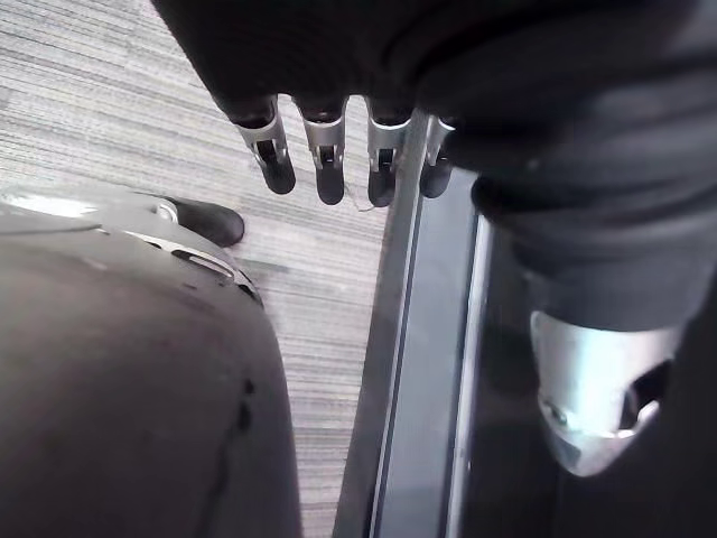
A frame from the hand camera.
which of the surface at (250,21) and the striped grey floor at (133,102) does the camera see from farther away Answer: The striped grey floor at (133,102)
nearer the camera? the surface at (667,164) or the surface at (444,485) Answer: The surface at (667,164)
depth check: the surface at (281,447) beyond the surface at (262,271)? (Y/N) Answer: N
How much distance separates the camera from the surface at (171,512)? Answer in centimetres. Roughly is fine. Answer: Approx. 7 cm
